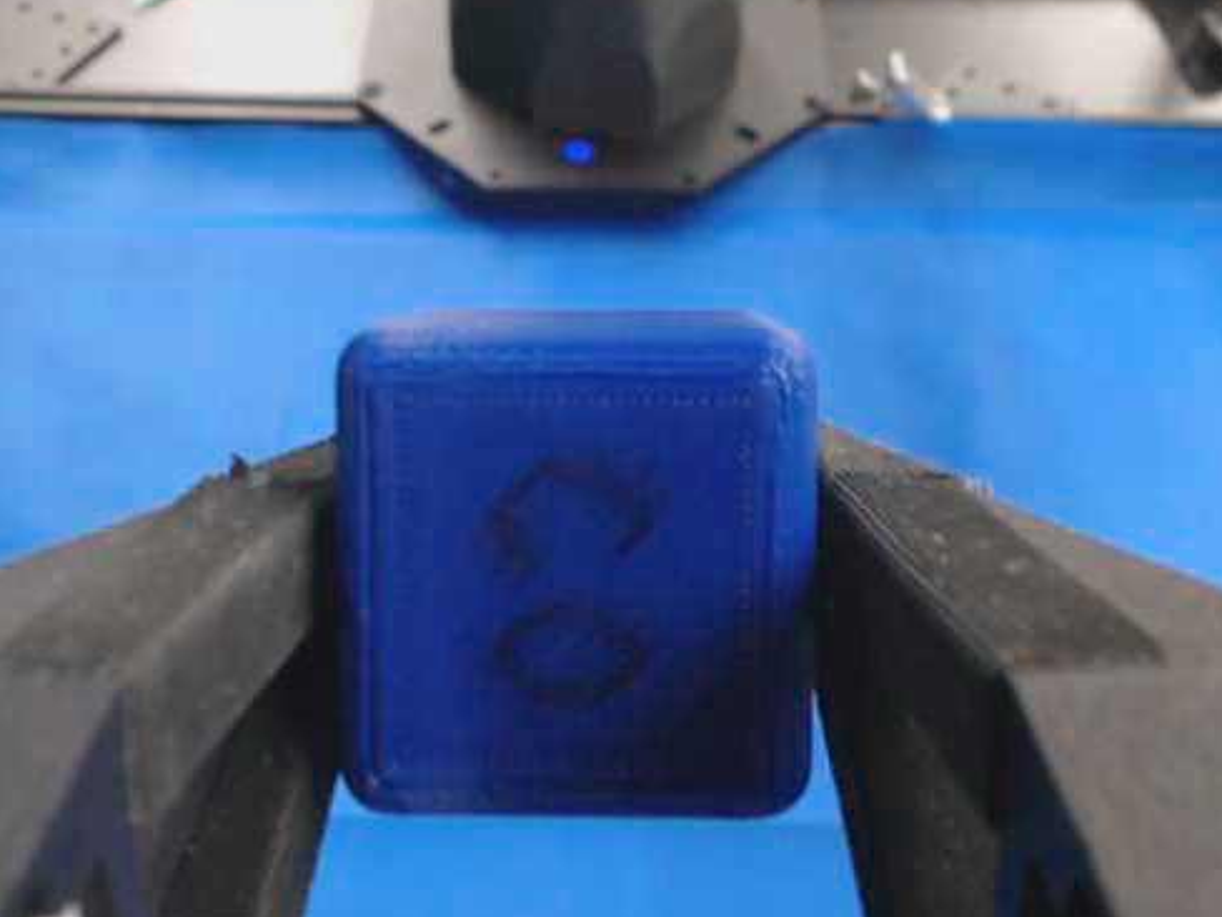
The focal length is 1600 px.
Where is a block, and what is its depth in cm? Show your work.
Location: (574, 562)
Endpoints: (577, 311), (577, 815)
Size in the image = 815 - 311 = 504 px
True size: about 4.2 cm
Distance from the camera = focal length * true size / size in the image = 1600 * 4.2 / 504 = 13.3 cm
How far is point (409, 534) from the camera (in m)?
0.130
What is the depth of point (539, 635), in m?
0.130
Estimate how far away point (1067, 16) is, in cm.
76.1
